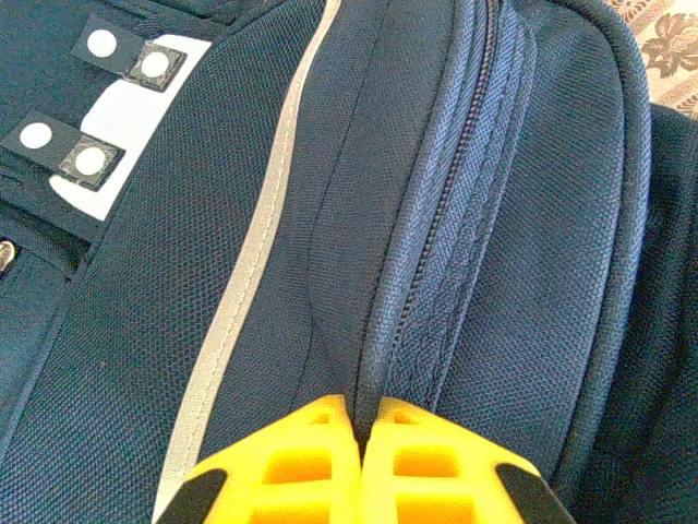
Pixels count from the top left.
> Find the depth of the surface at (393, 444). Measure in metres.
0.070 metres
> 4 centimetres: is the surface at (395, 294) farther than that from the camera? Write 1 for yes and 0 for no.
1
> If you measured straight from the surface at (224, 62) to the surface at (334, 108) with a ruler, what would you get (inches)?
2.1 inches
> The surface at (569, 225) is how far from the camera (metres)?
0.095 metres
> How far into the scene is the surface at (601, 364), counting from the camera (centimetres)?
8.8 centimetres
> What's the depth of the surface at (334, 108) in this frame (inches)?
4.3 inches
